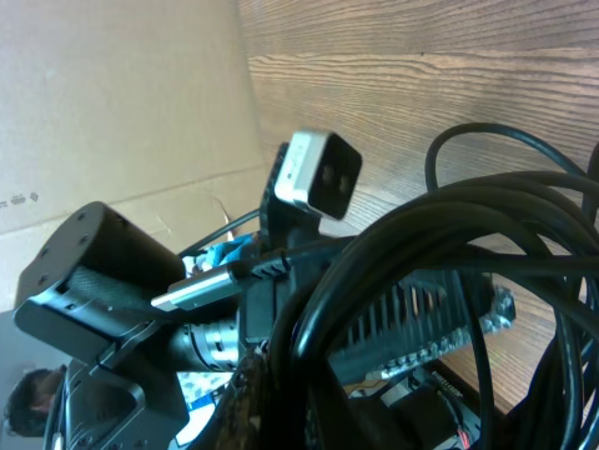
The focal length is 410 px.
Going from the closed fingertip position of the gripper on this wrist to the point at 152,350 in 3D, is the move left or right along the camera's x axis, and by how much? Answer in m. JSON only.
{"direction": "left", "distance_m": 0.085}

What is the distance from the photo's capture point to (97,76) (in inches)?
27.08

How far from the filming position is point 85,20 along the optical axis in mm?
652

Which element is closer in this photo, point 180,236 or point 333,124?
point 333,124

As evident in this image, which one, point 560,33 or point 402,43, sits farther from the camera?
point 402,43

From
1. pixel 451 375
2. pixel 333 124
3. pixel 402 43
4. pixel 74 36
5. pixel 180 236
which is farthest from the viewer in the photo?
pixel 180 236

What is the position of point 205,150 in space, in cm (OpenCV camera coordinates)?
(-19.0, -15.0, 81.4)

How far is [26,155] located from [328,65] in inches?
20.90

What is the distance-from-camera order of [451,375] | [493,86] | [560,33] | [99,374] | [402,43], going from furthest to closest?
[451,375] > [402,43] > [493,86] > [560,33] > [99,374]

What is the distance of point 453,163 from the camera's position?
1.279ft

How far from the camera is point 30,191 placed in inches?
27.56

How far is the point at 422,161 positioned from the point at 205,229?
21.94 inches

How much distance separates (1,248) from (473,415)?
0.783m

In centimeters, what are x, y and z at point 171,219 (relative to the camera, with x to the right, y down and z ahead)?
(-26.2, -1.2, 83.0)

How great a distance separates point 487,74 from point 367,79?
6.62 inches

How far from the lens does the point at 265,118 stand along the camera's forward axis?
2.636 ft

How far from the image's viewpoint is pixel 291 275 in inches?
6.69

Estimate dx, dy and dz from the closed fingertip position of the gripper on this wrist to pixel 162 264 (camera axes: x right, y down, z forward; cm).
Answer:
(-7.2, -1.3, 12.1)

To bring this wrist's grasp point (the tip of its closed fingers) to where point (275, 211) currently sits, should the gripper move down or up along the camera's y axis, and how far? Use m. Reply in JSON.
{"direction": "up", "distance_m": 0.041}

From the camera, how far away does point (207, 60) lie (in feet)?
2.493

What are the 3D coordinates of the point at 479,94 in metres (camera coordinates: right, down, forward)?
(0.152, -0.110, 0.340)

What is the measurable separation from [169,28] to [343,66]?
0.386 metres

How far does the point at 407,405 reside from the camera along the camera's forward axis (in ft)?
1.538

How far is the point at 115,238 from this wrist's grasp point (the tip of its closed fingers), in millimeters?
138

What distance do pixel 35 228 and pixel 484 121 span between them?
74.2 cm

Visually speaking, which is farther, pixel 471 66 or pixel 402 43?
pixel 402 43

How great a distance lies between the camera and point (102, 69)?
27.05 inches
